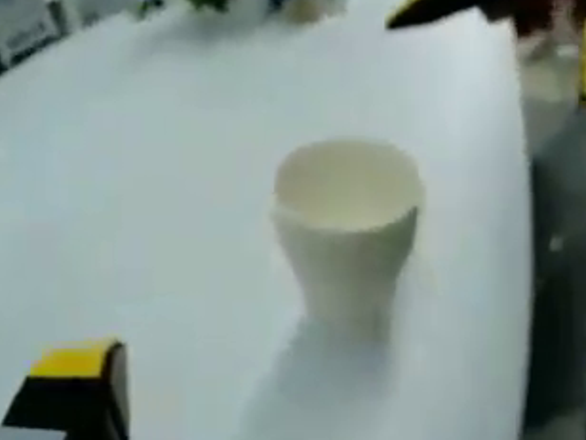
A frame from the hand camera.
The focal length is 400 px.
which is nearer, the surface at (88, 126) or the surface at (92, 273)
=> I'd say the surface at (92, 273).
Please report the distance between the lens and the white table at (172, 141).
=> Its depth is about 465 millimeters.
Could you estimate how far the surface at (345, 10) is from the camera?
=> The depth is 827 millimeters.
